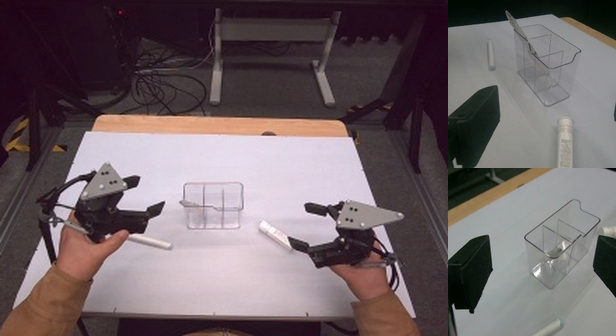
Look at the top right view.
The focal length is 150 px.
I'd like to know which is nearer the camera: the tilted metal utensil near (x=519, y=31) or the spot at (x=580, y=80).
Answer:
tilted metal utensil near (x=519, y=31)
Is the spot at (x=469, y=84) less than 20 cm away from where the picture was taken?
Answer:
no
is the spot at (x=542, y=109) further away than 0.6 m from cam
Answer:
no
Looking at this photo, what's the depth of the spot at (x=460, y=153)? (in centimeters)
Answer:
6.3
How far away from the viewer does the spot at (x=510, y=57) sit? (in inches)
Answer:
16.0
